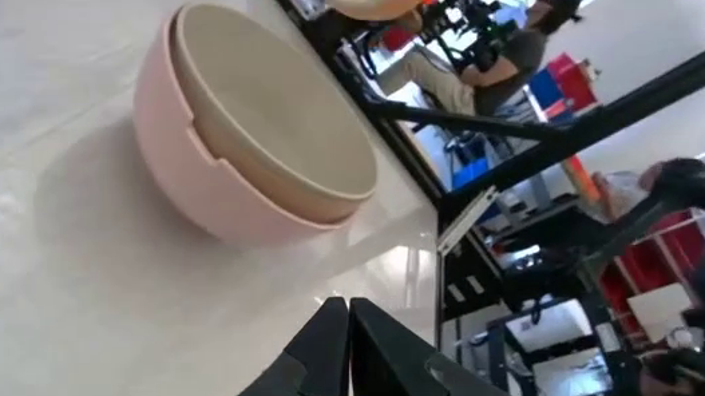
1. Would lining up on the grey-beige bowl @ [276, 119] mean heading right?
no
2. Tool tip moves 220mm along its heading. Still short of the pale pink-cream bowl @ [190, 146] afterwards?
no
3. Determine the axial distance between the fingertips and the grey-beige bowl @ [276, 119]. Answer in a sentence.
The axial distance from the jaws to the grey-beige bowl @ [276, 119] is 28.3cm.
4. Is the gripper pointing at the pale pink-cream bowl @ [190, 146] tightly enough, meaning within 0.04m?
no
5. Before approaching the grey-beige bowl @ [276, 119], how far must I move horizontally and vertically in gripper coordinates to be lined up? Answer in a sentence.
To line the gripper up with the grey-beige bowl @ [276, 119] in its own frame, it should move 3.8cm left and 2.8cm up.
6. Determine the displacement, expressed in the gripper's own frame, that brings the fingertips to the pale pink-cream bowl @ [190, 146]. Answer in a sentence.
In the gripper frame, the offset from the fingertips to the pale pink-cream bowl @ [190, 146] is 7.3cm left, 2.5cm up and 13.6cm forward.
